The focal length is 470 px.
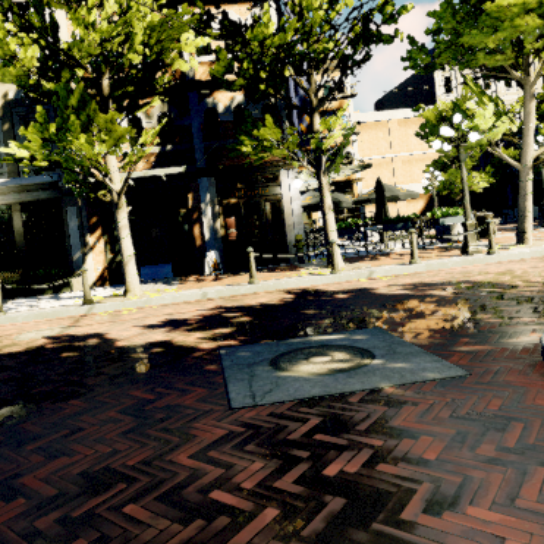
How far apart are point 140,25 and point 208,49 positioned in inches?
245

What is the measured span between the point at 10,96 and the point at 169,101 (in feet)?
16.1

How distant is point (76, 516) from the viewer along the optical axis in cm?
258

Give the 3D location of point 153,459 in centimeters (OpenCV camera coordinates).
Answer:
(-81, 125, 317)

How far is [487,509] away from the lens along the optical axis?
241 cm

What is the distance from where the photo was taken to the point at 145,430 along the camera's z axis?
12.0ft

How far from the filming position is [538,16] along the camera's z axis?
11.0 m

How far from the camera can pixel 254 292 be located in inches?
428

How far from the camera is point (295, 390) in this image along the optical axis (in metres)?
4.18

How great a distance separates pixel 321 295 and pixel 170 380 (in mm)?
5011

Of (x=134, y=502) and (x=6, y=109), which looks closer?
(x=134, y=502)

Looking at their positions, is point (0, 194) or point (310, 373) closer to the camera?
point (310, 373)

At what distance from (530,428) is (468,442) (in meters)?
0.44

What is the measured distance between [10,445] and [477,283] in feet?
25.9

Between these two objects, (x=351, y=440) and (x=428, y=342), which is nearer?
(x=351, y=440)

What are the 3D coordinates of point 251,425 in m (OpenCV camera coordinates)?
(-0.17, 1.14, 3.57)

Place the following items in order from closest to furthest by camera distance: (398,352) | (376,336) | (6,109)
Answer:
(398,352)
(376,336)
(6,109)

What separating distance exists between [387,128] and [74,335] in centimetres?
3280

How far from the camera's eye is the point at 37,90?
1090cm

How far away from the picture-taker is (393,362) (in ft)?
15.4

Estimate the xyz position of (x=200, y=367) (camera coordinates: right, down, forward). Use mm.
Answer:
(-816, 1044, 5233)

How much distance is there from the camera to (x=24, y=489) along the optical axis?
2.92m

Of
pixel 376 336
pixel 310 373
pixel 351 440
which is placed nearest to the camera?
pixel 351 440
